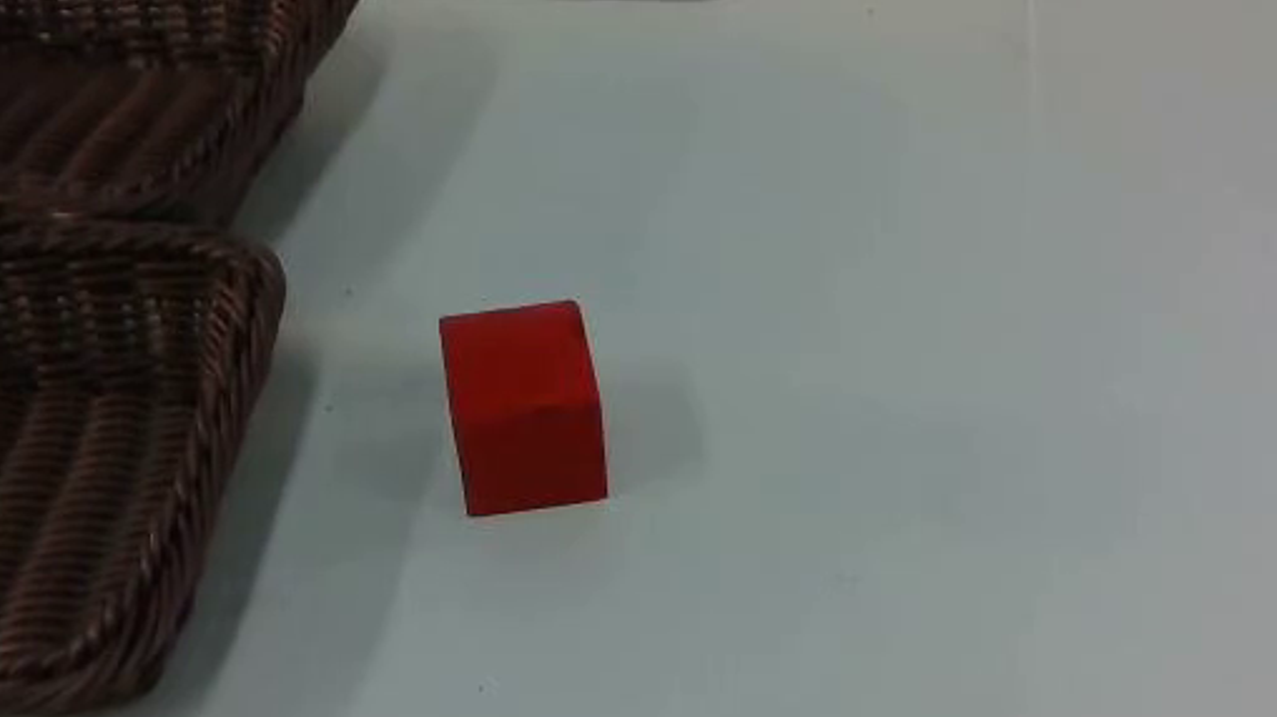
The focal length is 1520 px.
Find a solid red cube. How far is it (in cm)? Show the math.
Pixel: (525, 394)
Endpoints: (512, 308), (538, 507)
Span in the image = √((538 - 512)² + (507 - 308)²) = 201 px
Real span ≈ 6.6 cm
Depth = focal length × real span / span in the image = 1520 × 6.6 / 201 = 49.9 cm
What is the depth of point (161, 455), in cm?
52.9
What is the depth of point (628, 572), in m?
0.497
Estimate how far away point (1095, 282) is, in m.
0.576
